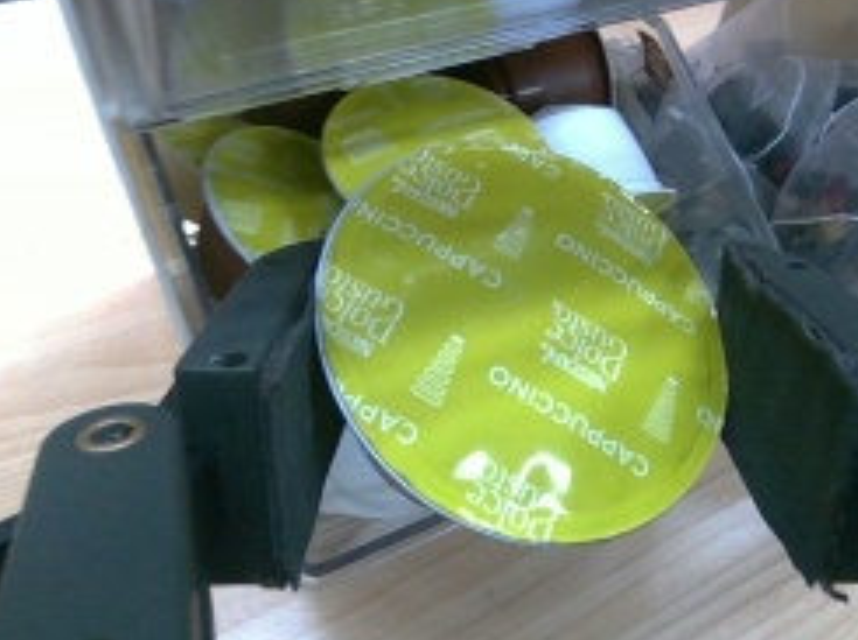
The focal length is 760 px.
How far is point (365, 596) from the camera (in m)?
0.21
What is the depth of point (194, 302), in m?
0.14
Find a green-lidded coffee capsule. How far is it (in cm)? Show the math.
Position in the image: (520, 351)
Opposite edges: (345, 215), (697, 474)
Span in pixels = √((697 − 345)² + (474 − 215)²) = 437 px
Actual span ≈ 4.8 cm
Depth = focal length × actual span ÷ span in pixels = 760 × 4.8 ÷ 437 = 8.3 cm
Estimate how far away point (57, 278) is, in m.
0.28
